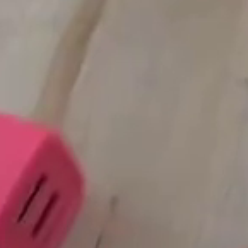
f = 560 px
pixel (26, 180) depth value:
12.8 cm
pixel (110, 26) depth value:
18.7 cm
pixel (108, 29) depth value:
18.6 cm
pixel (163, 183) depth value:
15.1 cm
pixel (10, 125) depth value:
13.3 cm
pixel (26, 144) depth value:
12.9 cm
